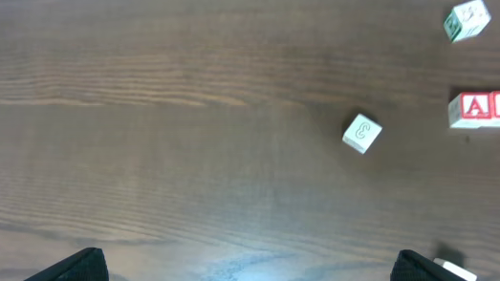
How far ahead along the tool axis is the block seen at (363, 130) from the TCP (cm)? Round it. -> 25 centimeters forward.
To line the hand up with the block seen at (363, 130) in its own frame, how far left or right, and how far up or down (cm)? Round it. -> Shift 13 centimeters right and 6 centimeters down.
